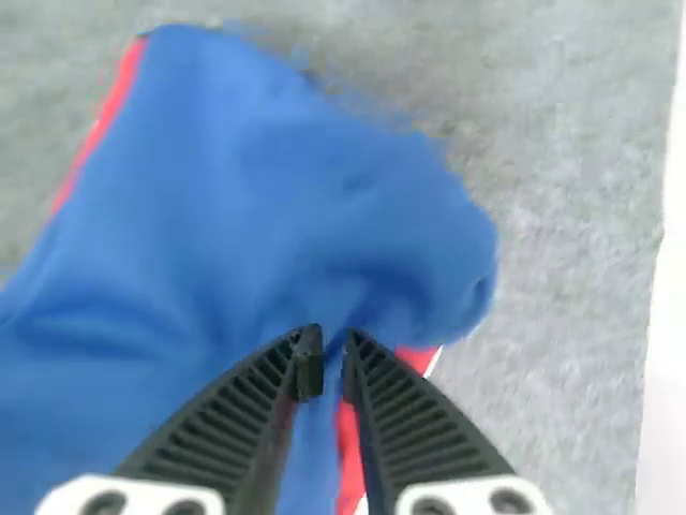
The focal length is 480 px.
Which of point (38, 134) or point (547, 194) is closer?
point (38, 134)

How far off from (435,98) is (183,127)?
0.138m

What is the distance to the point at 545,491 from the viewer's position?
321 mm

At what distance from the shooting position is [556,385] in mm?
316

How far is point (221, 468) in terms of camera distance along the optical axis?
0.081 m

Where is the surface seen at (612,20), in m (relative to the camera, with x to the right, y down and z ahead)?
(0.162, -0.149, 0.303)

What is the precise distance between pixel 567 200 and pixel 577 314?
75 millimetres

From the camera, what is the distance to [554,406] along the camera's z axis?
0.318 meters

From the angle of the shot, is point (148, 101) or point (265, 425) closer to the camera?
point (265, 425)

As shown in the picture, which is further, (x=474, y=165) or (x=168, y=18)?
(x=474, y=165)

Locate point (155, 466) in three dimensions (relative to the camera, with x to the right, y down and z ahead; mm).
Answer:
(-33, 34, 80)

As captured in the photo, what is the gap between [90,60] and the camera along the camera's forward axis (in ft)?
0.670

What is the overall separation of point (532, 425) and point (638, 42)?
25.6cm

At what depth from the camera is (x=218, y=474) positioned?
0.080 meters

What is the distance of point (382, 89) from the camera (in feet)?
0.832

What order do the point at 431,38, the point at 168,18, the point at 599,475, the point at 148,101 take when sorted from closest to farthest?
the point at 148,101
the point at 168,18
the point at 431,38
the point at 599,475

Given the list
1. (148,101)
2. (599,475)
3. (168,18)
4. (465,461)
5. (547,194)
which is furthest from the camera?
(599,475)

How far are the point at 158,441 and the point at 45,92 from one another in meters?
0.178

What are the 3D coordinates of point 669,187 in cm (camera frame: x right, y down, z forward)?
(21.9, -4.9, 33.6)

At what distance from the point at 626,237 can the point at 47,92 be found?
0.338 m

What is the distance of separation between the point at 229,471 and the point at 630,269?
0.327 m

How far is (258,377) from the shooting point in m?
0.108

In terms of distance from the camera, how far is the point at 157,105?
19.1cm
